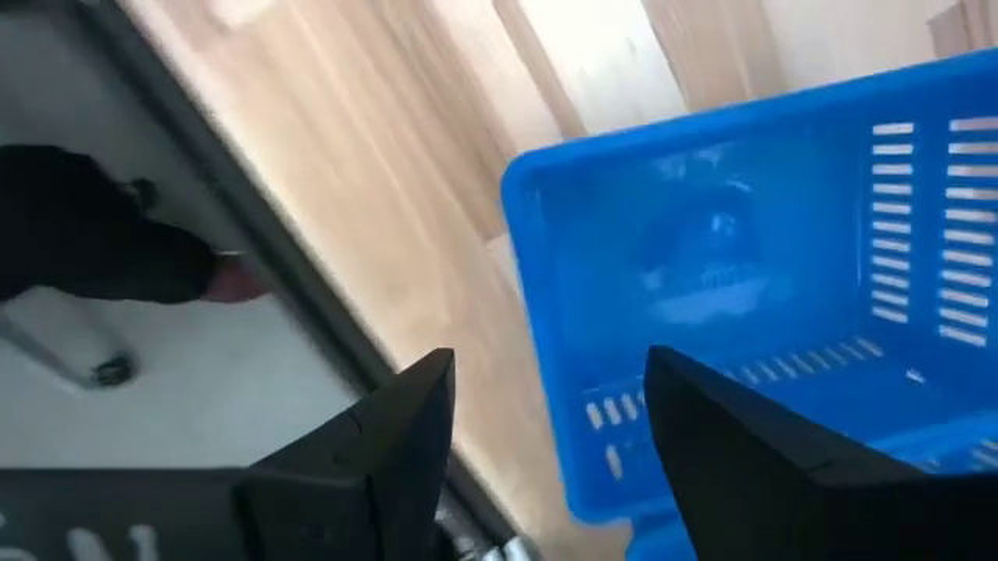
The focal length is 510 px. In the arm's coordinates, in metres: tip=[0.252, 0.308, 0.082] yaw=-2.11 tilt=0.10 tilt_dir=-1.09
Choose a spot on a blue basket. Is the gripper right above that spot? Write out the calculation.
Blue basket: at (757, 234)
Going straight down, the gripper lands at: (515, 265)
Error right in the picture ≈ 0.097 m
Error up in the picture ≈ 0.011 m
Picture right, in the arm's axes = (cos(yaw), sin(yaw)) = (cos(-2.11), sin(-2.11)) = (-0.513, -0.858)
Picture up, in the arm's axes = (-sin(yaw), cos(yaw)) = (0.858, -0.513)
Move = error right * picture right + error up * picture up = 0.097 * (-0.513, -0.858) + 0.011 * (0.858, -0.513) = (-0.040, -0.089) m
New position = tip + move = (0.252, 0.308) + (-0.040, -0.089) = (0.212, 0.219) m
Distance to move = sqrt((-0.040)^2 + (-0.089)^2) = 0.098 m
Lined up (within 0.02 m)? 0.098 >= 0.02, so no
